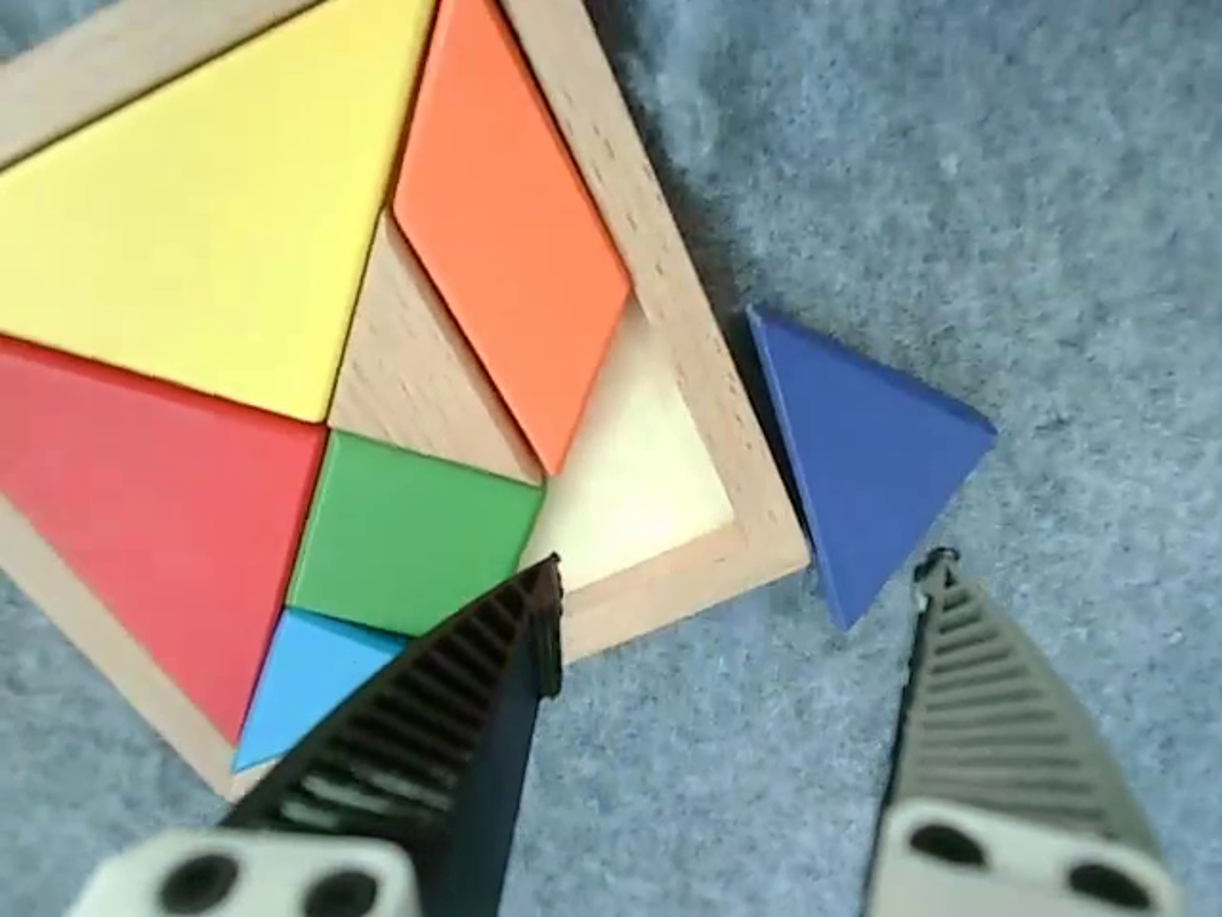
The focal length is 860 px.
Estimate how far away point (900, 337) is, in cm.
14.4
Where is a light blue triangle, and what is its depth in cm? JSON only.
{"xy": [319, 658], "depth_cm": 14.9}
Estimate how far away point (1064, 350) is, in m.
0.147
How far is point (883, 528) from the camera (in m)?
0.152
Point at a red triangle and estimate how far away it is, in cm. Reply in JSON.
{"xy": [167, 491], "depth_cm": 13.6}
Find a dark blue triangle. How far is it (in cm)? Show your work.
Pixel: (881, 447)
Endpoints: (790, 470), (983, 416)
Apparent span = √((983 − 790)² + (470 − 416)²) = 200 px
True span ≈ 3.4 cm
Depth = focal length × true span / apparent span = 860 × 3.4 / 200 = 14.6 cm
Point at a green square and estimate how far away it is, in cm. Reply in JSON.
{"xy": [413, 533], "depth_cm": 14.1}
